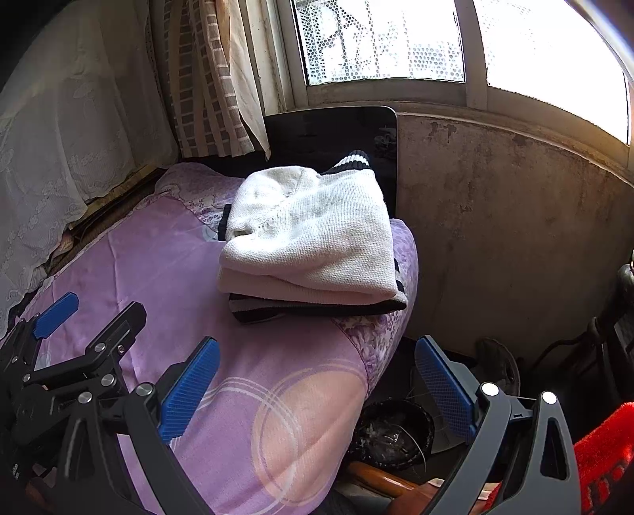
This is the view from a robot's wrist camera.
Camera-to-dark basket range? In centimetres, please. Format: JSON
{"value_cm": 60.0}
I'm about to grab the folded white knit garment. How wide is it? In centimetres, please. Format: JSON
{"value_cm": 15.9}
